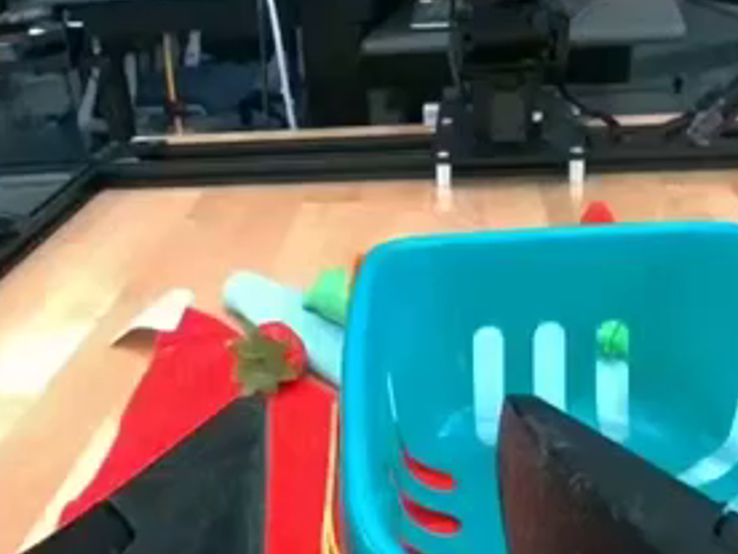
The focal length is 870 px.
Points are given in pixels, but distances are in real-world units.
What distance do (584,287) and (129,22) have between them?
91.6 cm

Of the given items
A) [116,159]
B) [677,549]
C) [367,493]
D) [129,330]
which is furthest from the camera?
[116,159]

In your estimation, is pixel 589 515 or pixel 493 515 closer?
pixel 589 515

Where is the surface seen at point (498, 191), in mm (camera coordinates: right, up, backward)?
(101, 67, -693)

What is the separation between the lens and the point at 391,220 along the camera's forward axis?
2.109ft

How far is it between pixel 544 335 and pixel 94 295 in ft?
0.987

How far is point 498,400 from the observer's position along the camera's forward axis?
386mm

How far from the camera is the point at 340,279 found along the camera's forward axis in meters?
0.503

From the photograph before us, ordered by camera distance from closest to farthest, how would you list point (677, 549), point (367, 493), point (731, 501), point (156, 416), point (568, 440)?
1. point (677, 549)
2. point (568, 440)
3. point (367, 493)
4. point (731, 501)
5. point (156, 416)

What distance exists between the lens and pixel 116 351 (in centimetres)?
47.6

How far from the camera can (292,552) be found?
0.322 meters

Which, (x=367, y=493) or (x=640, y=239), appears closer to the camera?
(x=367, y=493)

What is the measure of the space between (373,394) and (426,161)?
0.481m

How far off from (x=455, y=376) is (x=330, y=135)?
487mm

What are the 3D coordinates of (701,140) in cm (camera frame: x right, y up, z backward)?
(26.7, 11.0, -71.7)

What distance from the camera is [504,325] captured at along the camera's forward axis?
0.381m

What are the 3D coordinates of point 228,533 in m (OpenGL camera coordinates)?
(-0.012, -0.022, -0.073)

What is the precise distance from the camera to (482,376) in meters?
0.387

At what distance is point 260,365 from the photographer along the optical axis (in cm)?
42.9

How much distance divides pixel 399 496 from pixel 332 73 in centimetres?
78.9

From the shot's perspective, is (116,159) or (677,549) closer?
(677,549)

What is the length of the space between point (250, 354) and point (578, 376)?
15.9cm

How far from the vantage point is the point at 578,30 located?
3.235 feet
